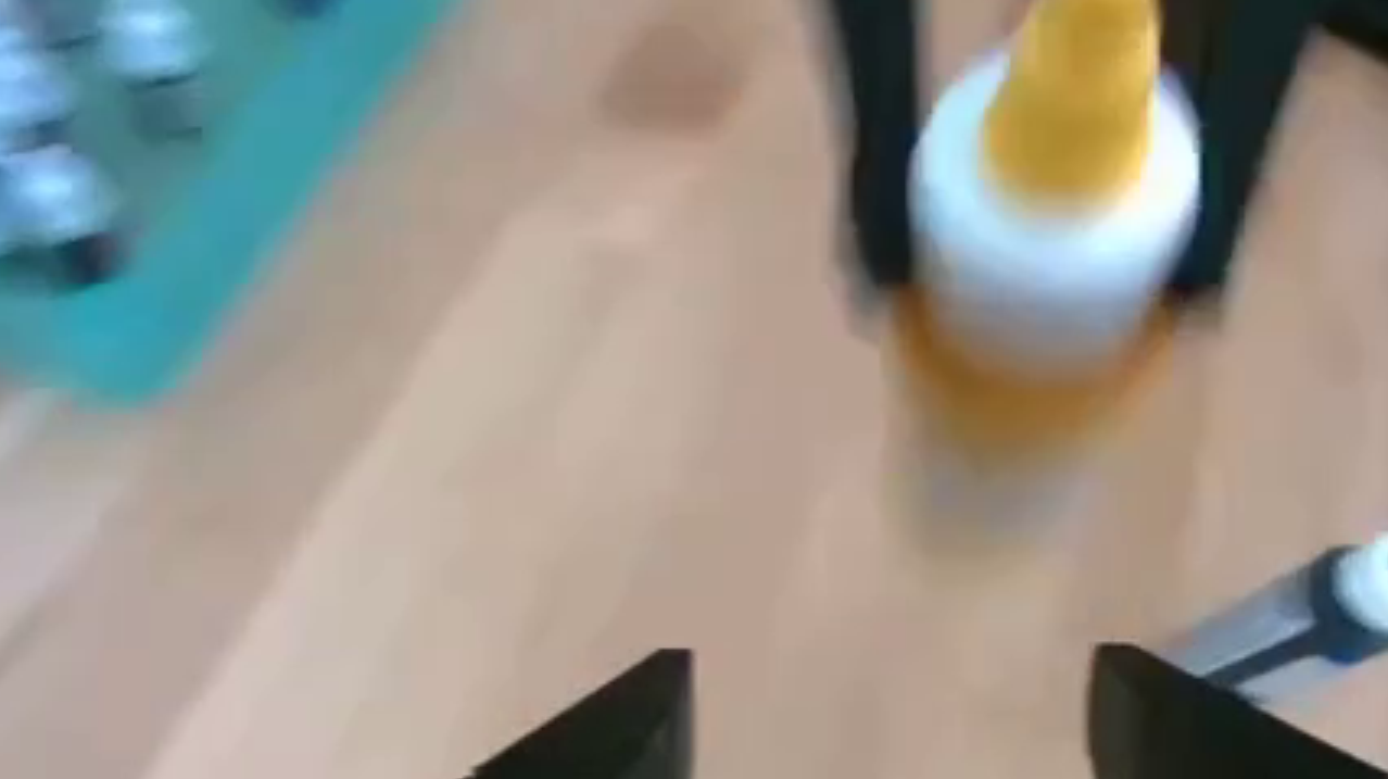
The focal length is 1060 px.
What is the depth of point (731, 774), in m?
0.319
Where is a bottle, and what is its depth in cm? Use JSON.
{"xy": [1344, 607], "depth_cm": 31.2}
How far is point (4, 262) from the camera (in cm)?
30.9
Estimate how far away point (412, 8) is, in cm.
38.0
